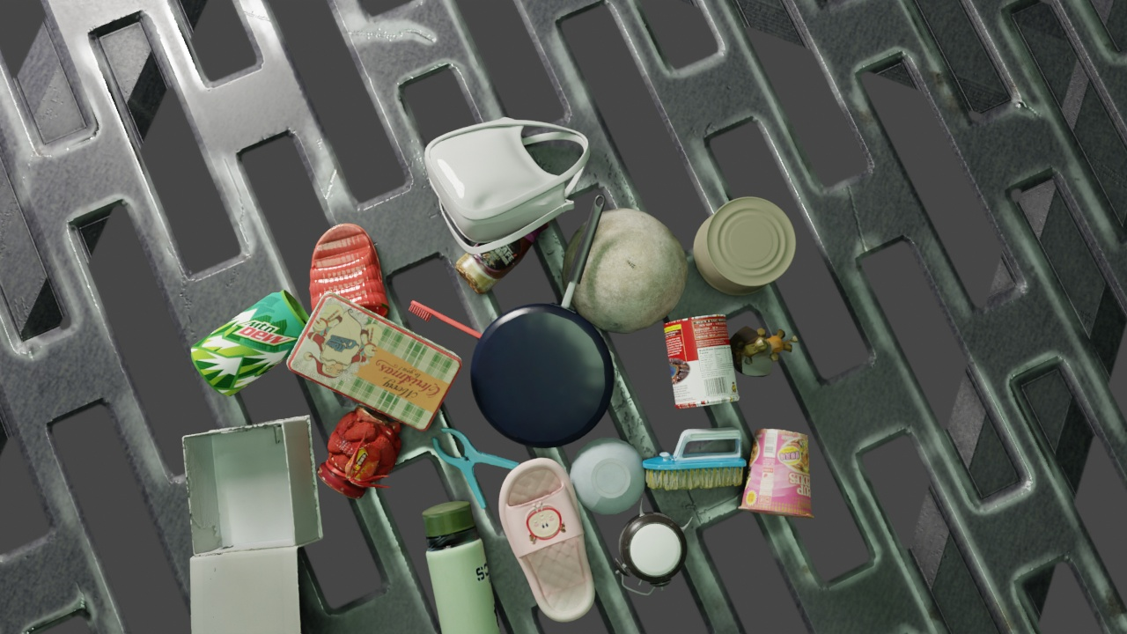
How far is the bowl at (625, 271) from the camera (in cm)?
111.4
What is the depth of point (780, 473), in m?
1.040
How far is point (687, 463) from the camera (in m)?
1.069
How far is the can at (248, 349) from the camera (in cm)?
108.1
